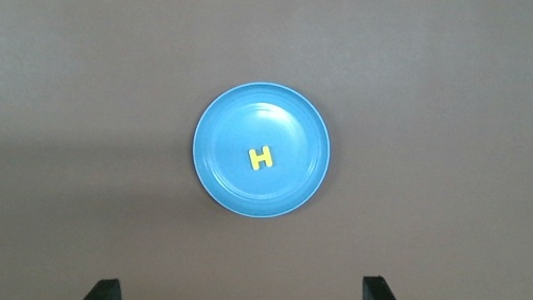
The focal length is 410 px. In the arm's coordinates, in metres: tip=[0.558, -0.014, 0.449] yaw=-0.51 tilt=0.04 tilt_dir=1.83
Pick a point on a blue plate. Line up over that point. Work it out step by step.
Blue plate: at (262, 138)
Going straight down, the gripper lands at: (268, 148)
Gap right in the image ≈ -0.010 m
Gap up in the image ≈ 0.015 m
Image right, in the arm's axes = (cos(yaw), sin(yaw)) = (cos(-0.51), sin(-0.51)) = (0.873, -0.488)
Image up, in the arm's axes = (-sin(yaw), cos(yaw)) = (0.488, 0.873)
Move = gap right × image right + gap up × image up = -0.010 × (0.873, -0.488) + 0.015 × (0.488, 0.873) = (-0.001, 0.018) m
New position = tip + move = (0.558, -0.014) + (-0.001, 0.018) = (0.557, 0.004) m
Distance to move = √((-0.001)² + 0.018²) = 0.018 m
Already lined up (within 0.02 m)? 0.018 < 0.02, so yes
